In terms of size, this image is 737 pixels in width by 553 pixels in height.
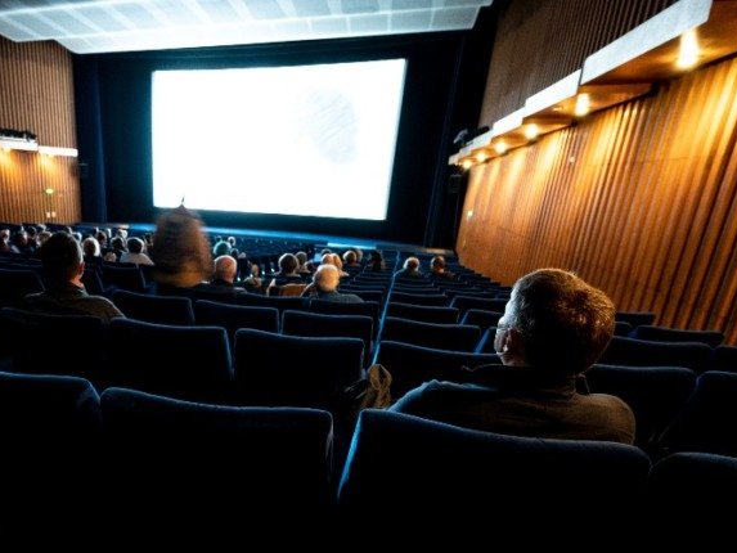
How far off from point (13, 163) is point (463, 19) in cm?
1822

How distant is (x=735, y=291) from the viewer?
3.75 m

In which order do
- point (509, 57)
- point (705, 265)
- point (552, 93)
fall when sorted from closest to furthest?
point (705, 265), point (552, 93), point (509, 57)

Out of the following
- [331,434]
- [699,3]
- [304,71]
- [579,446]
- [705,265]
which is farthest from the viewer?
[304,71]

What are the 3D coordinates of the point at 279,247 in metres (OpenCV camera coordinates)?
(-3.18, -1.04, 12.80)

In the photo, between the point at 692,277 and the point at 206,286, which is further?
the point at 692,277

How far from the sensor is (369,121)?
14.3 m

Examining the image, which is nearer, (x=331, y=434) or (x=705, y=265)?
(x=331, y=434)

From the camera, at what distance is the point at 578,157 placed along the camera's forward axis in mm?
7019

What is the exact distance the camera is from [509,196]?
10053 millimetres

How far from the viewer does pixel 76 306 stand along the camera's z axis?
223 centimetres

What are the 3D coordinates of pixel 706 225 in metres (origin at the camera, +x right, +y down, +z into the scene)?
(3.87, -0.58, 4.17)

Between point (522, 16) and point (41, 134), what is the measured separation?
19108mm

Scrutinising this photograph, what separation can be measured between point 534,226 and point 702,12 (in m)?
5.36

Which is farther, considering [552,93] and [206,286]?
[552,93]

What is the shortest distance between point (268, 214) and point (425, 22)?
9.90m

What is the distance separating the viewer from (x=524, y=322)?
3.76ft

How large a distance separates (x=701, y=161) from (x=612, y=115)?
2257 mm

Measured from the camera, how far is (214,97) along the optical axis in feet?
49.9

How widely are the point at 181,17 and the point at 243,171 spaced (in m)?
5.46

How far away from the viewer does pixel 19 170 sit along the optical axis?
47.7 feet

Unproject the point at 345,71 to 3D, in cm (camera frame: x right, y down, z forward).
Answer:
(-93, -814, 1427)

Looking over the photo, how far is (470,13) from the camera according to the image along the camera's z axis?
12.2 metres
